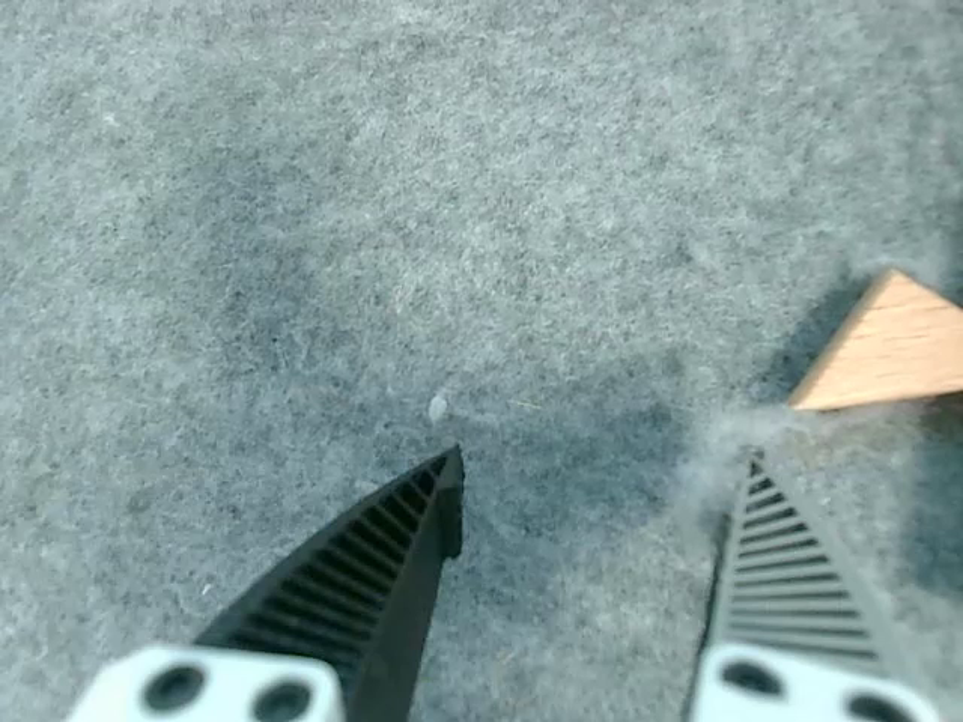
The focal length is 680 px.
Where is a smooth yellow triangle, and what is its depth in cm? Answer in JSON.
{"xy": [897, 346], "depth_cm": 12.3}
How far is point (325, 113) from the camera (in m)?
0.18
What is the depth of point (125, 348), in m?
0.18
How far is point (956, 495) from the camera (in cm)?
12.5
